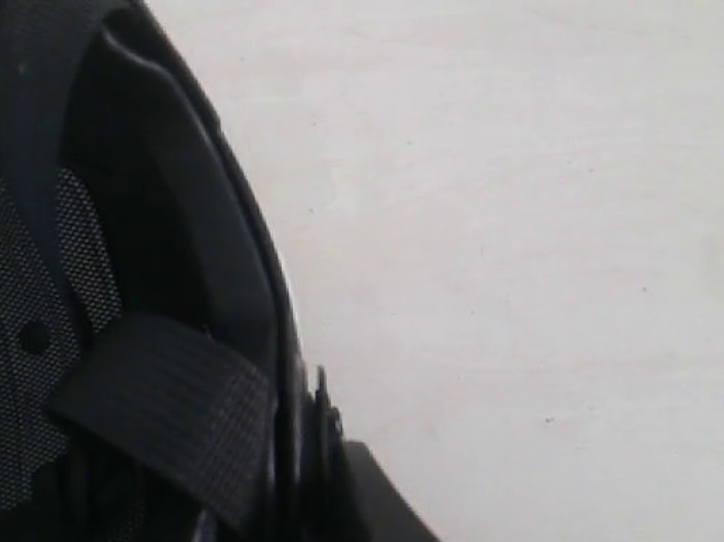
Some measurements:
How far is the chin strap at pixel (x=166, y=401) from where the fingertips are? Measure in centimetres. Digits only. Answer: 2.9
